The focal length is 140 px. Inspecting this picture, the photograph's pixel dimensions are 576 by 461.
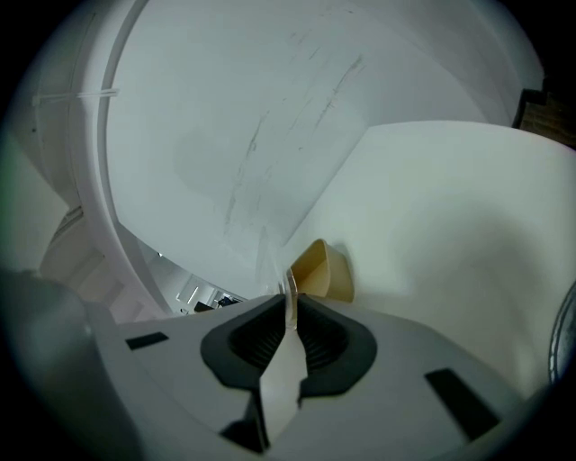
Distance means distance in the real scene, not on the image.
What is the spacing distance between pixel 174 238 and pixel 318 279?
37.36 inches

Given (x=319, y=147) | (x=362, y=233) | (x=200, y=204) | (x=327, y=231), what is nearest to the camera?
(x=362, y=233)

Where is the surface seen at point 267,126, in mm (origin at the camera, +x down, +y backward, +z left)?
(-319, -362, 66)

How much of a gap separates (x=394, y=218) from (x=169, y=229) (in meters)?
1.038

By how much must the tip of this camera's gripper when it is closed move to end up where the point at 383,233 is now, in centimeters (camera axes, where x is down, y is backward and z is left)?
(-4.7, -5.0, -13.1)

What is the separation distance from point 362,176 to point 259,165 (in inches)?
12.90

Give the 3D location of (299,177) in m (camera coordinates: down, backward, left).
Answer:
(-0.173, -0.442, -0.035)

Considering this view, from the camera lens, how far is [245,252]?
2.241ft

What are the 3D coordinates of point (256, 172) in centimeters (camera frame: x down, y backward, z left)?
(-19.9, -45.1, 11.2)

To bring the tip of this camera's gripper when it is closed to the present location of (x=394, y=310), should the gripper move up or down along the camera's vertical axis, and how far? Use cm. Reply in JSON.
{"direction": "down", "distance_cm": 2.5}

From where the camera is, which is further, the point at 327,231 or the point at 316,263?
the point at 327,231

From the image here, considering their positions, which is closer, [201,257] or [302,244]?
[302,244]

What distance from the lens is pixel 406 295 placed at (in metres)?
0.096

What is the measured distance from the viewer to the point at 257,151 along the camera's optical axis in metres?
0.410

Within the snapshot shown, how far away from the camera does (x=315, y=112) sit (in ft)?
1.059

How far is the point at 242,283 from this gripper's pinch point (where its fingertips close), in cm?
87.2

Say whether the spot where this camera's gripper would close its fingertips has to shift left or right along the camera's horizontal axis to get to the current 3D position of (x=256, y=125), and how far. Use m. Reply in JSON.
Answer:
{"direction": "left", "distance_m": 0.094}

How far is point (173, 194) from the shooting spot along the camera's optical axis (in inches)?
21.48

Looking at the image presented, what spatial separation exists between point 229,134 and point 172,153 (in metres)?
0.302

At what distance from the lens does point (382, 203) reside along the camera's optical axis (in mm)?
179

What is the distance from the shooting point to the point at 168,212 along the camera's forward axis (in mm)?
616

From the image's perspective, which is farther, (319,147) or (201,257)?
(201,257)

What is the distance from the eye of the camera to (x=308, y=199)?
0.479 meters

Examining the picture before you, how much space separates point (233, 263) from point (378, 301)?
0.766 m

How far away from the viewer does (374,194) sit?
0.203m

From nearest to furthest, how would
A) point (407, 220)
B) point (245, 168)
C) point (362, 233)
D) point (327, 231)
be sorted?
point (407, 220) → point (362, 233) → point (327, 231) → point (245, 168)

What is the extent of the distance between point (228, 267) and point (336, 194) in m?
0.749
